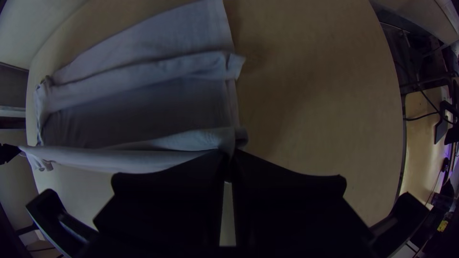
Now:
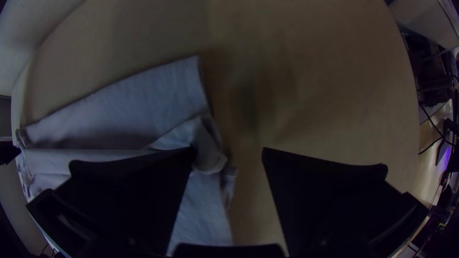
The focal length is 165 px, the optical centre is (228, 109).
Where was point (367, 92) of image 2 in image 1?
[331, 23]
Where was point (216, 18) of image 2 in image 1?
out of view
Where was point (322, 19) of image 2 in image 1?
out of view
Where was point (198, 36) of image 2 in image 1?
out of view
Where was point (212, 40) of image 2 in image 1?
out of view
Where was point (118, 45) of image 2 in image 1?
out of view
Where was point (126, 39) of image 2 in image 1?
out of view
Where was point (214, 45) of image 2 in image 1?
out of view
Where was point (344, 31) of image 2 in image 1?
out of view
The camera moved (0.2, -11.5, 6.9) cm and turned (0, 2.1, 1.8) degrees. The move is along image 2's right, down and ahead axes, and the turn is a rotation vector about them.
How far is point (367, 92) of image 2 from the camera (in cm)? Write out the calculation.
In image 1: (331, 23)
Lens distortion: too large to triangulate
Depth ≈ 12.0 cm
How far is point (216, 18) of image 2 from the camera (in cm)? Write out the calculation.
In image 1: out of view, so can't triangulate
Depth ≈ 13.0 cm
